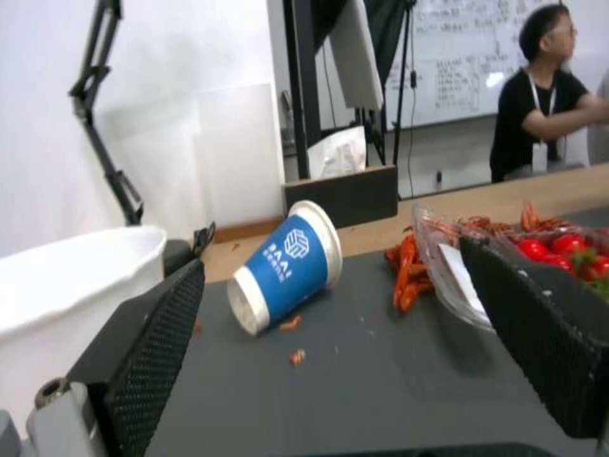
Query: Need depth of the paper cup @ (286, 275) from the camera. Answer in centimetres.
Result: 32.3 cm.
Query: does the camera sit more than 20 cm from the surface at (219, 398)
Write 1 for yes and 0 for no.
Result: 1
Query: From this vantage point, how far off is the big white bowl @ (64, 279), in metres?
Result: 0.370 m.
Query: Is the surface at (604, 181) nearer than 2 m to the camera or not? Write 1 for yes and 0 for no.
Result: 1
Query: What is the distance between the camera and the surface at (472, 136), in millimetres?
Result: 2739 mm.
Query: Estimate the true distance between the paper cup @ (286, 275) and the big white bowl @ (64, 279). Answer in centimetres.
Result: 27.4 cm.
